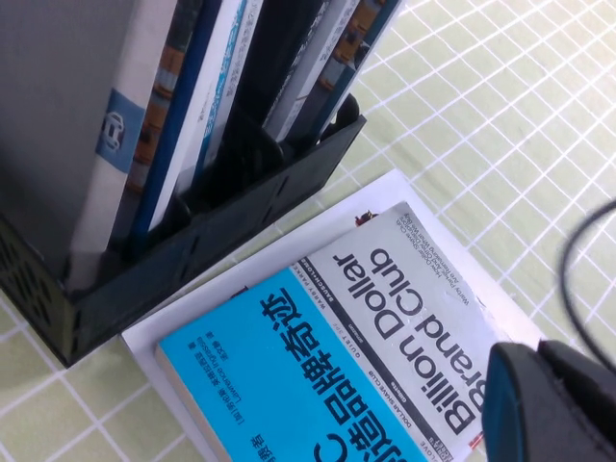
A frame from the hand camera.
Could you estimate how far the book at (317, 357) is from the camera in centimeters? Answer in JSON. Answer: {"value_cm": 41.5}
Please tell me the depth of the holder at (192, 250) as seen from the camera. (in centimeters) Answer in JSON. Answer: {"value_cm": 38.0}
How far is the point at (223, 216) from where the picture was taken in centimeters? Answer in JSON. Answer: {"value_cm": 37.3}
Check whether the distance from the camera to the point at (594, 274) is below 100 cm. Answer in JSON. Answer: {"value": true}
Depth reading at the point at (69, 418) in centimeters? Answer in JSON. Answer: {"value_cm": 37.1}
depth of the point at (151, 186)
(in centimeters) Answer in JSON. Answer: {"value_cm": 32.1}
What's the distance to the point at (24, 423) from the camera position in centimeters? Answer in JSON. Answer: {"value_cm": 36.3}
What's the straight distance from the holder at (192, 250) over to the book at (317, 357) in centimeters? Answer in JSON. Answer: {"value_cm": 11.7}
